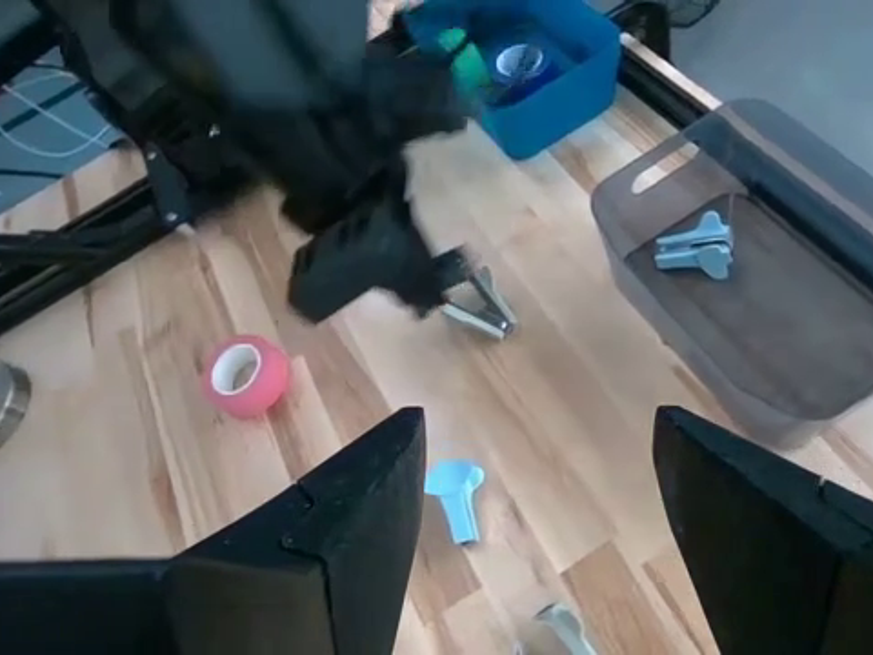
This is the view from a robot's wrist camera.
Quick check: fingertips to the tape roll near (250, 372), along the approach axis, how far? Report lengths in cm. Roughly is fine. Something like 34 cm.
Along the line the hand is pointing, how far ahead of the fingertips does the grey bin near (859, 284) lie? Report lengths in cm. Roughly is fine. Roughly 28 cm.
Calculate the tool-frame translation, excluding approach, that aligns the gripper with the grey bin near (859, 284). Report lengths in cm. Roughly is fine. You'd move 23 cm right and 5 cm down.
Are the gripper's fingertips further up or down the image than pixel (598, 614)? The gripper's fingertips are further up in the image.
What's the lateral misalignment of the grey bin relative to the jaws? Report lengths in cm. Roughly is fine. 23 cm right, roughly.
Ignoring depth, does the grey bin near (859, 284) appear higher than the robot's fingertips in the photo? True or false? True.
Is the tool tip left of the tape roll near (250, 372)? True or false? False.
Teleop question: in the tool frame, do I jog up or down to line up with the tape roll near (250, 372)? Move down.
